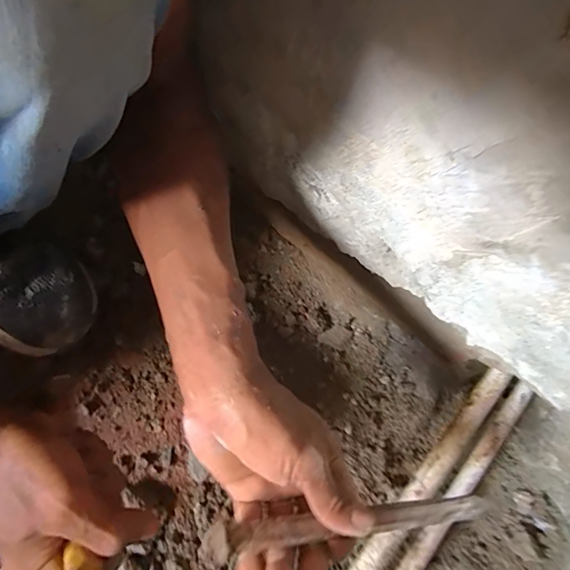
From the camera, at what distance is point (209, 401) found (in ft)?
0.848

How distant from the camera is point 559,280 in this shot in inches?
10.21

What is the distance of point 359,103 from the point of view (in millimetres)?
281

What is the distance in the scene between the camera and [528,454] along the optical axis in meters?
0.433

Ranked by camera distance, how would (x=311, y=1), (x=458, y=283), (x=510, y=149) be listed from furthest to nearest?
(x=458, y=283) → (x=311, y=1) → (x=510, y=149)

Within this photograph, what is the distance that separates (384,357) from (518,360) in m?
0.163

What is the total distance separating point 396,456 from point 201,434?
279 mm

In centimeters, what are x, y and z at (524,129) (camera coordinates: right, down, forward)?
(12.0, -7.8, 21.4)

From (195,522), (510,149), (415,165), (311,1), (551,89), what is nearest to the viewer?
(551,89)

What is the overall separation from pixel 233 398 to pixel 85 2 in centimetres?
19.4

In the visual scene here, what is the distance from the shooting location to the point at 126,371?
1.541 feet

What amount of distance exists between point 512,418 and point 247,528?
30.6 cm

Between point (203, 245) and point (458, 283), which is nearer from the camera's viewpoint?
point (203, 245)

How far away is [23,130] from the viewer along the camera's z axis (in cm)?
18.4

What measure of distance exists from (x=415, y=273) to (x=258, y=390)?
0.178 meters

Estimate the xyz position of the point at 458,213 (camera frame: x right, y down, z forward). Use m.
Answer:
(0.115, -0.047, 0.282)

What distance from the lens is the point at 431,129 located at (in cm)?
25.5

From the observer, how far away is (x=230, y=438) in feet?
0.820

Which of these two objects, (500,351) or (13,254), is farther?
(13,254)

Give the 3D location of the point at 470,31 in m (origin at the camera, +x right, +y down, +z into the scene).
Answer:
(0.087, -0.120, 0.203)

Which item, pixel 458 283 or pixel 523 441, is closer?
pixel 458 283

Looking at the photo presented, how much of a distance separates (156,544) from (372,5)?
0.453m

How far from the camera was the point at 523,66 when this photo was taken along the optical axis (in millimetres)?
195
